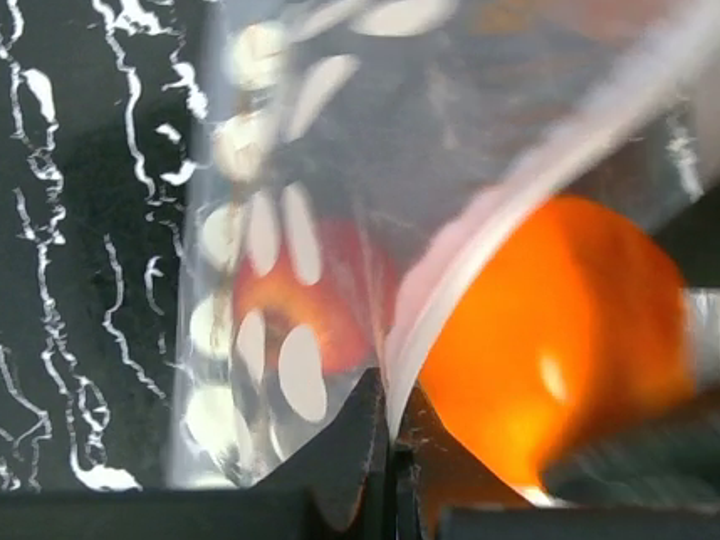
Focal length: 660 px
I want to know how far point 17,129 is from point 610,349. In cm, please. Round it. Answer: ~30 cm.
How far does point 272,54 lie from the point of view of this shot in cm? Round it. Answer: ~32 cm.
How far is point 57,254 from me, looking through this camera in cm? Round it. Answer: ~32 cm.
Compute the depth of point 542,418 in camera coordinates. In cm, please. Round it. Answer: ~14 cm.
How far from the camera would you say point 551,290 is in cm? Round it. Answer: ~15 cm.
Please compute the straight-line distance between point 57,254 and point 272,54. In cm, please. Round it. Answer: ~14 cm.
For this image, determine the depth of point 610,349. In cm, please. Round it. Answer: ~14 cm.
